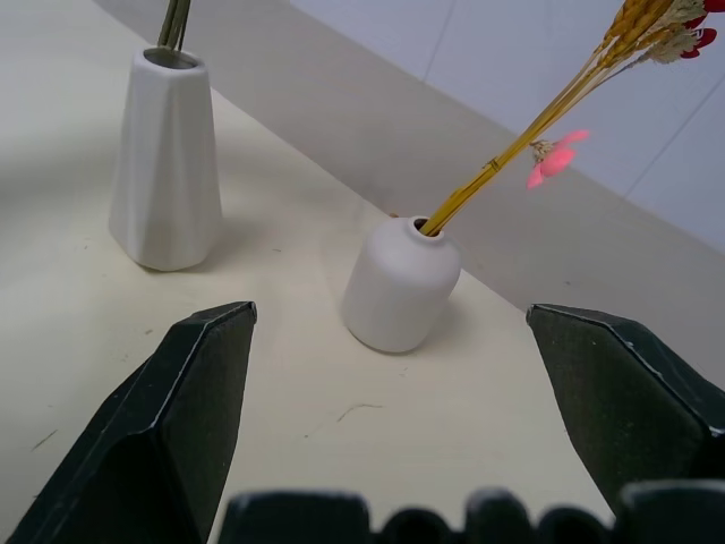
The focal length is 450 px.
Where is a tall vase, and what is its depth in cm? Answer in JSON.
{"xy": [164, 221], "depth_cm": 29.7}
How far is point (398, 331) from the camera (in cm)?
31.5
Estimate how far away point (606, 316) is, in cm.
8.0
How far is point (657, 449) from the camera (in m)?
0.064
